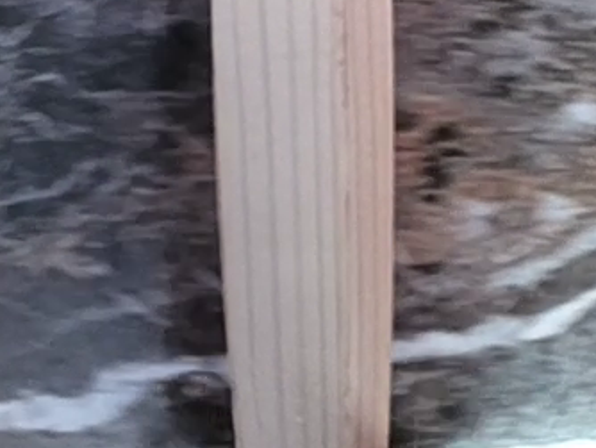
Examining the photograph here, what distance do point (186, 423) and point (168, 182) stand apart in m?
0.040

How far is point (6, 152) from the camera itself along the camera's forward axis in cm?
8.6

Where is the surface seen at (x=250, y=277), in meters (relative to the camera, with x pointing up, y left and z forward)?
(-0.006, 0.005, 0.068)

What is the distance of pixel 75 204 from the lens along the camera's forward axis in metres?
0.088

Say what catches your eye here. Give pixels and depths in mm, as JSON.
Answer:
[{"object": "rail", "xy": [295, 106], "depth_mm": 62}]

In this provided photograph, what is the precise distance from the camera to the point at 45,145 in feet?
0.282

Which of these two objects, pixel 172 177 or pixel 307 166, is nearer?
pixel 307 166

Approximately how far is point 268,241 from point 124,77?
35mm

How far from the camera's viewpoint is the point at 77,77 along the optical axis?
83 mm

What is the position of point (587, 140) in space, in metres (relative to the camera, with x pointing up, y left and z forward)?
(0.012, -0.042, 0.082)

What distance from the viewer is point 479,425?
0.094 m

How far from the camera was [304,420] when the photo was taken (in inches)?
2.85

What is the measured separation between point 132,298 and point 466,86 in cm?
5.8

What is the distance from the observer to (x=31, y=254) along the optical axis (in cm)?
9.0

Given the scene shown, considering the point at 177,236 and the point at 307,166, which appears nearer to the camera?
the point at 307,166

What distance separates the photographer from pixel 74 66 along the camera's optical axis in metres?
0.083

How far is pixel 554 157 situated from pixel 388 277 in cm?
3.0
